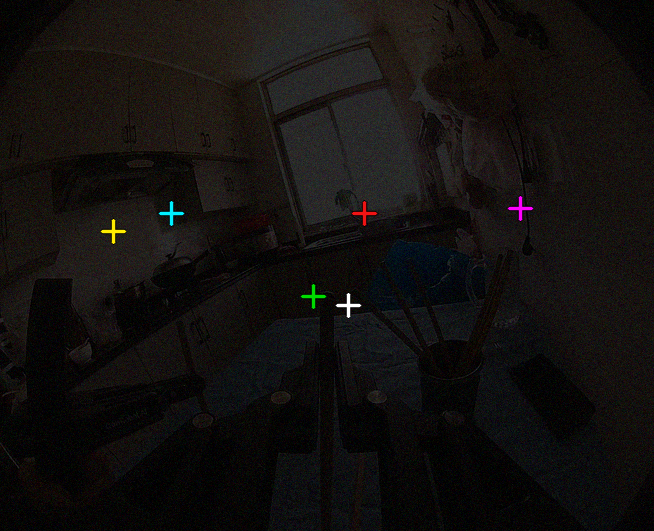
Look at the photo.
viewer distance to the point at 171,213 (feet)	5.4
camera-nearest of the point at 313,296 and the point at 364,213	point at 313,296
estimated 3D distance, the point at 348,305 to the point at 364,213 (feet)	2.8
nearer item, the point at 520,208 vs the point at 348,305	point at 520,208
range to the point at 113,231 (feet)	3.8
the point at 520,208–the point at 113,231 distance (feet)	6.7
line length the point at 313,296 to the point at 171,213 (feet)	4.2
